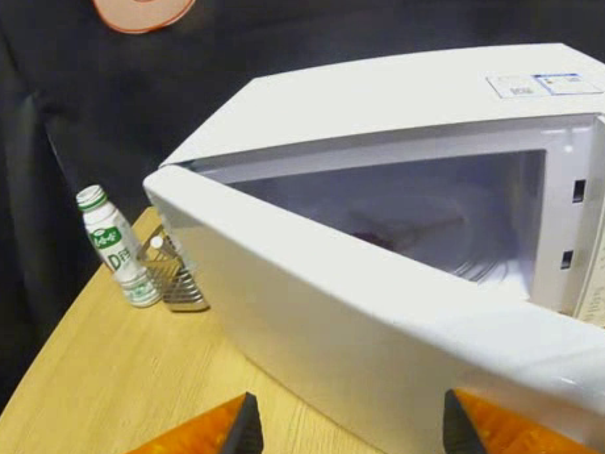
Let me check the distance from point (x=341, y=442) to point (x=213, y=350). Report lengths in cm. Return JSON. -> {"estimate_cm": 19.9}
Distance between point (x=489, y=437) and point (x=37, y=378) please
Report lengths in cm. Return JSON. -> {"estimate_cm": 61.8}
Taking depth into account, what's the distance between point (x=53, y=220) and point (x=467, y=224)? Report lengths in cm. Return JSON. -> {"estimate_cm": 94.2}
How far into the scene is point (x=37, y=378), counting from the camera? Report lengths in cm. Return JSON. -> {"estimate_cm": 49.8}
